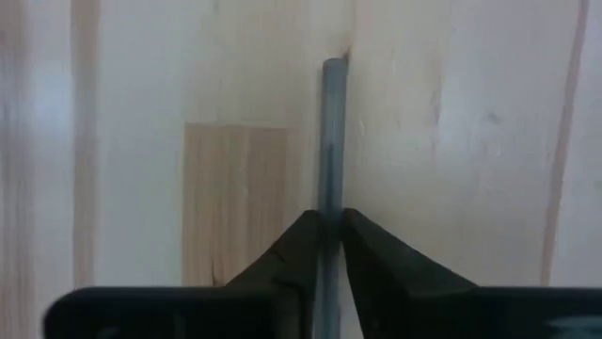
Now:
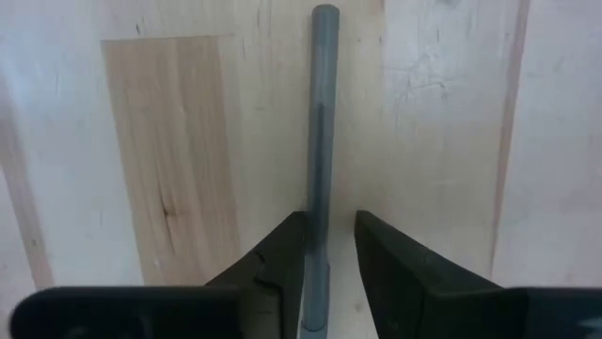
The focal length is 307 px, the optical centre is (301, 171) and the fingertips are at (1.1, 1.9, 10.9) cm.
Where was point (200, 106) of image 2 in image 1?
[263, 188]
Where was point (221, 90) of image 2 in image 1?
[284, 176]
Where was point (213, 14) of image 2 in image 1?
[285, 112]
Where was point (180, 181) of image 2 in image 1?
[233, 255]
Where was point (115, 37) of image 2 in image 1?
[198, 119]
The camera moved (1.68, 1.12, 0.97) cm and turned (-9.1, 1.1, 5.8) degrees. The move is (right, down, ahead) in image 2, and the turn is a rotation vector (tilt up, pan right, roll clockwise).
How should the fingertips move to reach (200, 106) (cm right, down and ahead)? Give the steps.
Match in image 1: (263, 188)
Lens distortion: small
Without the rotation = (263, 188) rotated by (9.1, -1.1, -5.8) degrees = (256, 143)
Shift in x = 256 − 200 = 56 px
Pixels from centre = 256 − 301 = -45 px
Depth = (focal length × move right − pixels from centre × move ahead) ÷ shift = (307 × 1.68 − (-45) × 0.97) ÷ 56 = (515.76 − (-43.65)) ÷ 56 = 559.41 ÷ 56 = 10.0 cm
Right of the camera = (x − centre x) × depth ÷ focal length = (200 − 301) × 10.0 ÷ 307 = -3.3 cm
Down from the camera = (y − centre y) × depth ÷ focal length = (106 − 171) × 10.0 ÷ 307 = -2.1 cm
Offset = (right, down, depth) − fingertips = (-3.3, -2.1, 10.0) − (1.1, 1.9, 10.9) = (-4.4, -4.0, -0.9) cm
Would closing now pinch that exact spot? no
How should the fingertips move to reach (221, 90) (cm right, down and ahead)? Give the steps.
Match in image 1: (284, 176)
Lens distortion: small
Without the rotation = (284, 176) rotated by (9.1, -1.1, -5.8) degrees = (276, 129)
Shift in x = 276 − 221 = 55 px
Pixels from centre = 276 − 301 = -25 px
Depth = (focal length × move right − pixels from centre × move ahead) ÷ shift = (307 × 1.68 − (-25) × 0.97) ÷ 55 = (515.76 − (-24.25)) ÷ 55 = 540.01 ÷ 55 = 9.8 cm
Right of the camera = (x − centre x) × depth ÷ focal length = (221 − 301) × 9.8 ÷ 307 = -2.6 cm
Down from the camera = (y − centre y) × depth ÷ focal length = (90 − 171) × 9.8 ÷ 307 = -2.6 cm
Offset = (right, down, depth) − fingertips = (-2.6, -2.6, 9.8) − (1.1, 1.9, 10.9) = (-3.7, -4.5, -1.1) cm
Would closing now pinch that exact spot? no
